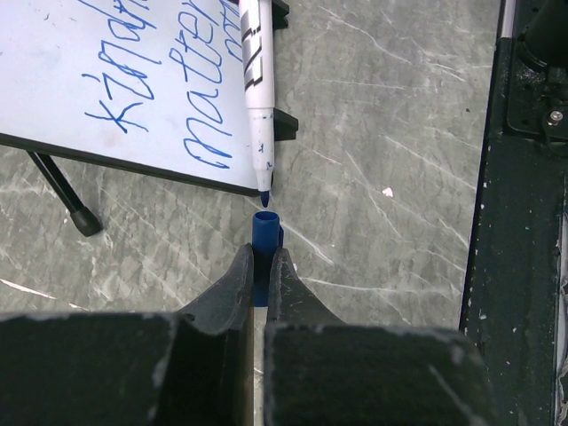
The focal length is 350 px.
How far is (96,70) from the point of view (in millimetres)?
245

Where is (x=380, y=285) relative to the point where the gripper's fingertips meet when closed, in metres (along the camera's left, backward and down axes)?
(-0.084, -0.130, 0.039)

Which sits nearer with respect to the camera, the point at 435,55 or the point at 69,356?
the point at 69,356

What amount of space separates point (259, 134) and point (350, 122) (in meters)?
0.24

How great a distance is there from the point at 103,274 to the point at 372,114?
29.2 centimetres

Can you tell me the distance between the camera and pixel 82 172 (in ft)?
1.16

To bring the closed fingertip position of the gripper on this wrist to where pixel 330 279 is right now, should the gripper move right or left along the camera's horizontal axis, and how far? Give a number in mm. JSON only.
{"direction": "right", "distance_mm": 45}

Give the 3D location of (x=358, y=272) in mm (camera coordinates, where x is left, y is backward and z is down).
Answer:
(-62, -285, 47)

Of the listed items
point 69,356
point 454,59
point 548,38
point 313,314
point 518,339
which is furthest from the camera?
point 454,59

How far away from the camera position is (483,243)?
0.28 m

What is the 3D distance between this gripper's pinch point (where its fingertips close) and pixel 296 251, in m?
0.15

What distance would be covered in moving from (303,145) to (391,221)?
4.29 inches

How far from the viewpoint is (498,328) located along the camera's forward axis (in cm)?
25.6

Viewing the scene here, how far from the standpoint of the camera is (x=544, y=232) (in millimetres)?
276

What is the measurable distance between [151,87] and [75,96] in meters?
0.05

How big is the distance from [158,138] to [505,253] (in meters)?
0.28

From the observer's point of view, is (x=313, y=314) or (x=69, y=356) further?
(x=313, y=314)

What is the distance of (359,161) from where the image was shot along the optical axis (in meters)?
0.32

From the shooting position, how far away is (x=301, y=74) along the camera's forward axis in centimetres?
36.7

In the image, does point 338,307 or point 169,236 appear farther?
point 169,236

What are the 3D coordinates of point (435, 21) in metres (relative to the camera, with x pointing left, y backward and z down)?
(-0.166, -0.374, -0.211)

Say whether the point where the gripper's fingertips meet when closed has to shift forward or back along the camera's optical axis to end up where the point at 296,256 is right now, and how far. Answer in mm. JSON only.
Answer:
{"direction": "forward", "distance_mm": 146}

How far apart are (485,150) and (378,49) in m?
0.15

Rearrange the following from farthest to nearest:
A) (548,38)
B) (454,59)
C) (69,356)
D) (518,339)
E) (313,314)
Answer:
1. (454,59)
2. (548,38)
3. (518,339)
4. (313,314)
5. (69,356)

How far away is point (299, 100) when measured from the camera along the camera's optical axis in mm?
355

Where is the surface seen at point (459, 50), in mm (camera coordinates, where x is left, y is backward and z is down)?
(-183, -356, -171)

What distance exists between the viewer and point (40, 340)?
3.4 centimetres
